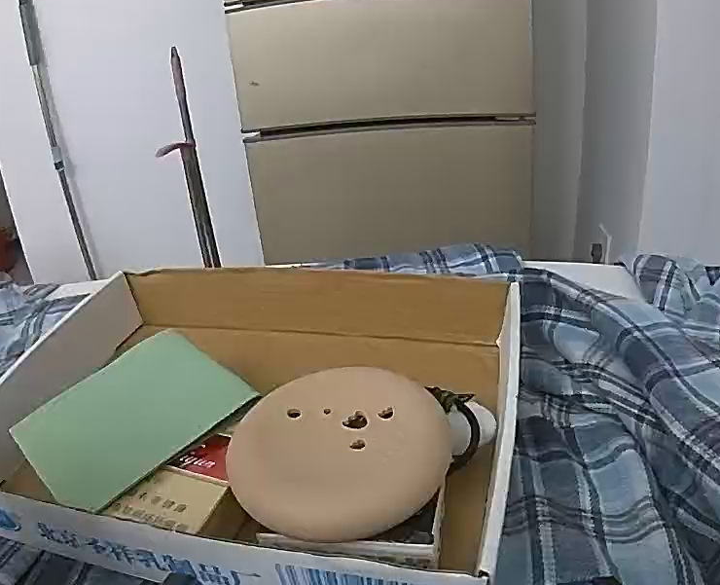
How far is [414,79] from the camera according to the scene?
101.3cm

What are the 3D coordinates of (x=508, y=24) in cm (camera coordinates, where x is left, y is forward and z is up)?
(-24.6, 95.2, 47.9)

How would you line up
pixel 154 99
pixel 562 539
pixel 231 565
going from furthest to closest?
pixel 154 99 > pixel 562 539 > pixel 231 565

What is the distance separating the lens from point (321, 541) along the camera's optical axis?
0.598 ft

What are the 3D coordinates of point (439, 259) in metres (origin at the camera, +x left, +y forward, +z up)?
(-0.058, 0.443, 0.025)

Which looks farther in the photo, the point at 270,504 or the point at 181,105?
the point at 181,105

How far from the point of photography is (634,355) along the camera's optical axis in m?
0.244

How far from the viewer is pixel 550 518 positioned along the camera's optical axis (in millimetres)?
210

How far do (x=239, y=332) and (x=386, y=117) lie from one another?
78.1 cm

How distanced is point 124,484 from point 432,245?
98.4cm

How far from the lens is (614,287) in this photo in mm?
400

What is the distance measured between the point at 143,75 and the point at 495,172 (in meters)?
1.021

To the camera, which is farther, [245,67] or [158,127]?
[158,127]

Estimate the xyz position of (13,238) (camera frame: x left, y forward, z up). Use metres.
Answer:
(1.828, 2.808, 0.374)

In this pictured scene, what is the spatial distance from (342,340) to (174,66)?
3.565ft

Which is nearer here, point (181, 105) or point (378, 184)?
point (378, 184)

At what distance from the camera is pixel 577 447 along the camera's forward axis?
0.253 meters

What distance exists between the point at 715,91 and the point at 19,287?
1.224m

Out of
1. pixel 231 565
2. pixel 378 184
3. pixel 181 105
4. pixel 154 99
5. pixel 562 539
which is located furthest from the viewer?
pixel 154 99

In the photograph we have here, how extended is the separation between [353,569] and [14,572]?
0.156 m

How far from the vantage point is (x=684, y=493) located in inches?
8.14

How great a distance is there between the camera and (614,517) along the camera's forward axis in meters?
0.211

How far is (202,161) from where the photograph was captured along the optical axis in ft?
5.309
